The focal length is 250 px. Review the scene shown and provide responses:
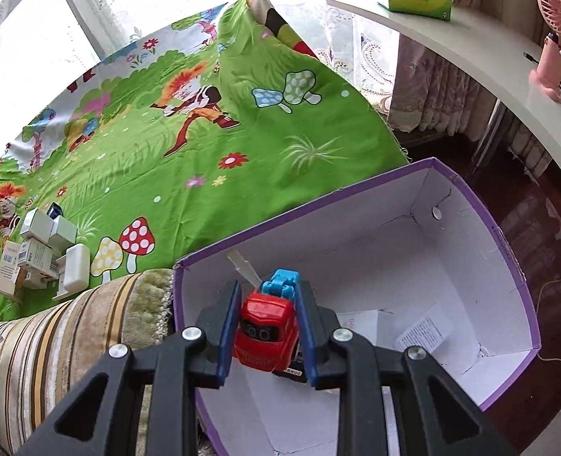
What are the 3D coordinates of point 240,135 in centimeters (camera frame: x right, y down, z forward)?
(-5.1, -12.2, 31.0)

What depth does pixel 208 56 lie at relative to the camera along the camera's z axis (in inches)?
16.19

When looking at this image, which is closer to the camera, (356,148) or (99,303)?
(99,303)

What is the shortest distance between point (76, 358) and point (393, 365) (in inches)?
8.35

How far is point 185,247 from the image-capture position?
0.775 ft

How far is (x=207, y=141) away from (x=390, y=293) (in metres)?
0.31

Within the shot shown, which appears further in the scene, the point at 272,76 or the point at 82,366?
the point at 272,76

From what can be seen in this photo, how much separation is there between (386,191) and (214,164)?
200 mm

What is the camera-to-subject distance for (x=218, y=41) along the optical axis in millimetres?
357

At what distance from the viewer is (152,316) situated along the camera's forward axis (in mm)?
182

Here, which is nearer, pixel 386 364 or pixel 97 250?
pixel 386 364

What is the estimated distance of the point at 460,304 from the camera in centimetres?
25.0

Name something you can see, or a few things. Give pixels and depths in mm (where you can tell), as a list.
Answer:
- white shelf (487, 63)
- open purple box (467, 221): 218 mm
- pink hand fan (552, 51)

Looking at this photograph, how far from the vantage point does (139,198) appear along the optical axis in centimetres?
29.2

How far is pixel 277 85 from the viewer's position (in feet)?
1.04

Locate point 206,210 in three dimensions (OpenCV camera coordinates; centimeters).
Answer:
(-7.7, -1.8, 25.2)

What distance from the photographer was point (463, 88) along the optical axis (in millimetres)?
665

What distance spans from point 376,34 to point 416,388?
3.135ft
